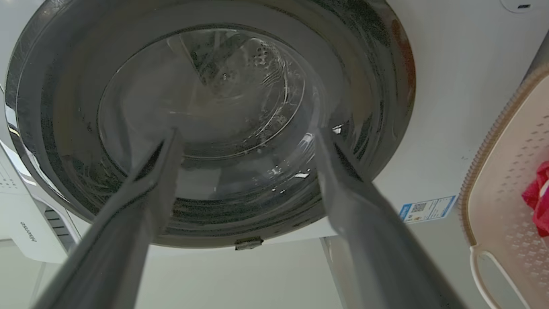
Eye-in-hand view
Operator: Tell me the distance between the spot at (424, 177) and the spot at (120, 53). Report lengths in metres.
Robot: About 0.537 m
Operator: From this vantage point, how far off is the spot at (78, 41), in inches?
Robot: About 12.0 in
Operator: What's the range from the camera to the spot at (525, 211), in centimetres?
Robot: About 53.4 cm
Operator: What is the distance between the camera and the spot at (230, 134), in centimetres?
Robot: About 53.7 cm
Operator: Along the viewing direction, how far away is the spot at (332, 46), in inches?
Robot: About 14.7 in
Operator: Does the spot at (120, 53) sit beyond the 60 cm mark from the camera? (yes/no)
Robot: No
